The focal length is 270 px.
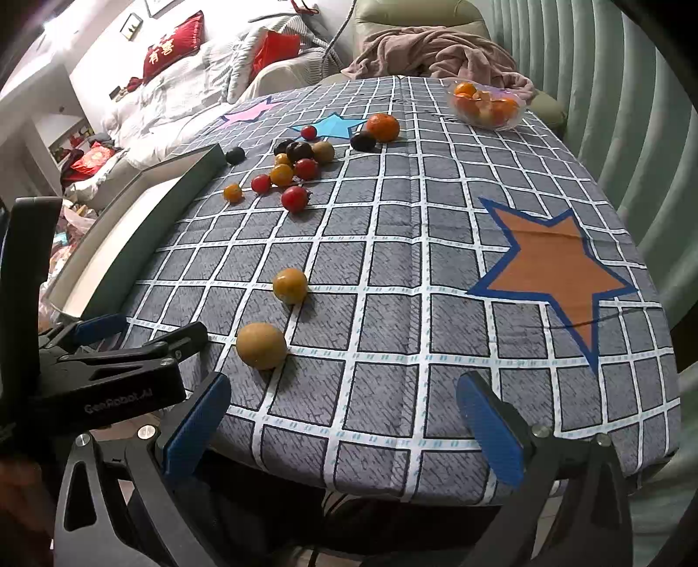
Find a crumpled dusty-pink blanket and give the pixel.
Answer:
(436, 52)

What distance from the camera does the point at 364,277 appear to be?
16.9cm

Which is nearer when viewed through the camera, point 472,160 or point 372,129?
point 472,160

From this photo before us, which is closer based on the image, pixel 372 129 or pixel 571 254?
pixel 571 254

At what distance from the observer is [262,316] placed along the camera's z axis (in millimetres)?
165

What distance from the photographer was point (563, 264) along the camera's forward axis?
0.14m

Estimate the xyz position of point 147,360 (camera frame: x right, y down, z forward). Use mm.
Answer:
(-95, 30, 103)

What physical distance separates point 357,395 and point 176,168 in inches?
17.05

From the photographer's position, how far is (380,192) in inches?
8.50

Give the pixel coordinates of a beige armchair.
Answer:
[418,18]

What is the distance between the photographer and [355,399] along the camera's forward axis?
12.6cm

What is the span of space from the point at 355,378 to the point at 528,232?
0.552 ft

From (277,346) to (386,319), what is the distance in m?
0.06

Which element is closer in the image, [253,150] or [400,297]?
[400,297]

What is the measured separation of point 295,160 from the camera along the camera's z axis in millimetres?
247

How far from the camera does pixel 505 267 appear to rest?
15.5 cm

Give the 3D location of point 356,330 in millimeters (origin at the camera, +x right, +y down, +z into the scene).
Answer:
(8, 18, 148)

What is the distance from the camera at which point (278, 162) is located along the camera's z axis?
25.6 cm

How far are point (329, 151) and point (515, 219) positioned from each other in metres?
0.19
